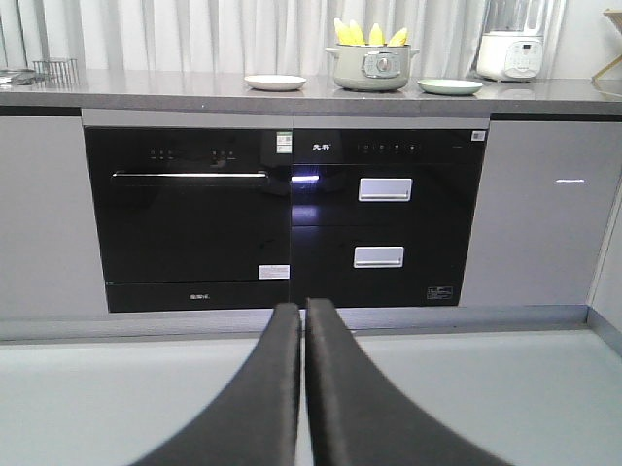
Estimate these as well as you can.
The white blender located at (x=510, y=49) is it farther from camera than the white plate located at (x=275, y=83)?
yes

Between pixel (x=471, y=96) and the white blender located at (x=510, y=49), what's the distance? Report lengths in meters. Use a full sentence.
The straight-line distance between pixel (x=471, y=96) and the white blender located at (x=510, y=49) is 0.49 metres.

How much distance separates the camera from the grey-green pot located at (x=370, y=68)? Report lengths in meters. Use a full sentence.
Measured from the camera, the grey-green pot located at (x=370, y=68) is 1.43 metres away.

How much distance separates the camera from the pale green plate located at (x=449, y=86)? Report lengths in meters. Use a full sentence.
The pale green plate located at (x=449, y=86) sits 1.43 metres from the camera.

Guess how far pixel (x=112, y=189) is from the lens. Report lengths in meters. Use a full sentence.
Along the camera's viewing axis, pixel (x=112, y=189) is 1.41 metres out.

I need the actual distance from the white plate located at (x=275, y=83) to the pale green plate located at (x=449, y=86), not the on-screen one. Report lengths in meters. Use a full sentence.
As the crow flies, the white plate located at (x=275, y=83) to the pale green plate located at (x=449, y=86) is 0.51 metres.

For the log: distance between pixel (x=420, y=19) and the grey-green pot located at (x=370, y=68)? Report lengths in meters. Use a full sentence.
Measured in 3D, the distance from pixel (x=420, y=19) to the grey-green pot located at (x=370, y=68) is 0.62 metres.

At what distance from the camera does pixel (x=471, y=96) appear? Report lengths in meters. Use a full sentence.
Pixel (x=471, y=96) has a depth from the camera of 1.43 metres.

